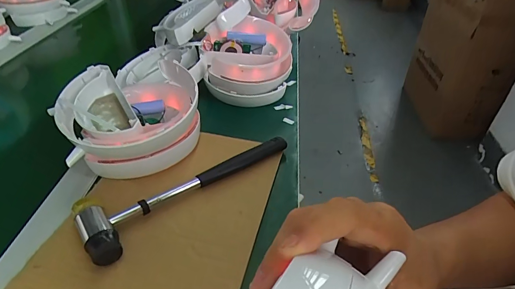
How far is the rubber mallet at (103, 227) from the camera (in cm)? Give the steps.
Edge pixels: (83, 243), (286, 142)
Actual size ≈ 26.1 cm
Size in the image = sqrt((286 - 83)^2 + (243 - 142)^2) = 227 px
Focal length ≈ 340 px
Depth = focal length * actual size / size in the image = 340 * 26.1 / 227 = 39.1 cm
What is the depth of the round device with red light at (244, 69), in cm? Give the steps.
Edge pixels: (248, 15), (248, 107)
Actual size ≈ 15.2 cm
Size in the image = 107 - 15 = 92 px
Depth = focal length * actual size / size in the image = 340 * 15.2 / 92 = 56.2 cm
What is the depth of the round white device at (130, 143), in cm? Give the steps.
Edge pixels: (48, 113), (199, 113)
Actual size ≈ 19.5 cm
Size in the image = 199 - 48 = 151 px
Depth = focal length * actual size / size in the image = 340 * 19.5 / 151 = 43.9 cm
